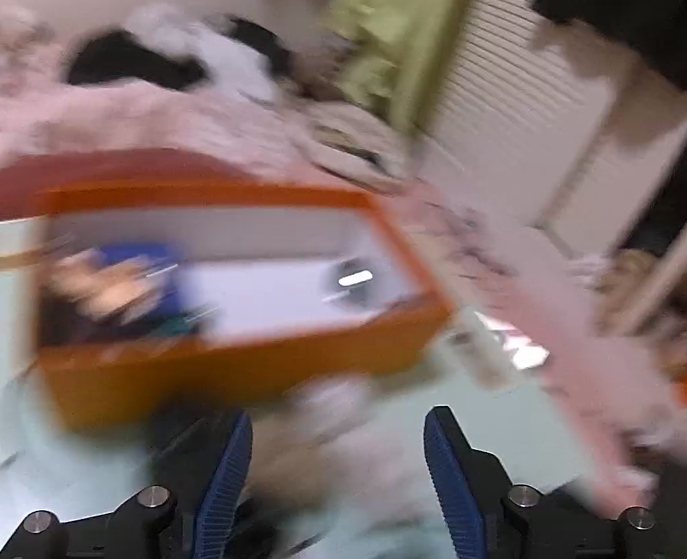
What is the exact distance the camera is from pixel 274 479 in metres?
0.169

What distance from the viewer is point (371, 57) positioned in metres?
0.972

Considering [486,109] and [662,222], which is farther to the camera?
[486,109]

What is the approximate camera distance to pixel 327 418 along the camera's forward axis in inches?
8.38

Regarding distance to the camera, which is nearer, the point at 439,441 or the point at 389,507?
the point at 439,441

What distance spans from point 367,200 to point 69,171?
0.276 m

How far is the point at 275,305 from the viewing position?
0.944 ft

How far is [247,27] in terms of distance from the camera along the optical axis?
1006 mm

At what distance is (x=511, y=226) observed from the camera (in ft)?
2.904

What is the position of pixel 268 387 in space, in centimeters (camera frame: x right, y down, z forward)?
(-4.0, 5.7, 21.2)

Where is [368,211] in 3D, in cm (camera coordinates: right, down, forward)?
(2.0, -5.4, 32.3)

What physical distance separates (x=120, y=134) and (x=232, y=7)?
91.3 cm

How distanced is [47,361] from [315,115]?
37.17 inches

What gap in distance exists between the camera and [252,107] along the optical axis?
37.71 inches

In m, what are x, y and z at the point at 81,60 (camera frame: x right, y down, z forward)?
(-0.645, -0.561, 0.766)

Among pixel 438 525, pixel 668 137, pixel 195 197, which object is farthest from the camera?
pixel 668 137

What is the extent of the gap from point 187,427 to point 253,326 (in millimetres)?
112

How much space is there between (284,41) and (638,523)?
5.000ft

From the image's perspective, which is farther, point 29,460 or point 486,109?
point 486,109

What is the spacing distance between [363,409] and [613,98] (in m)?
0.793

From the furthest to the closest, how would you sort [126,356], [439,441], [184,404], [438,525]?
[438,525], [184,404], [126,356], [439,441]

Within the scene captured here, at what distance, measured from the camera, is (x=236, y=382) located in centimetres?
19.3

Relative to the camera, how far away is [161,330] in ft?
0.667
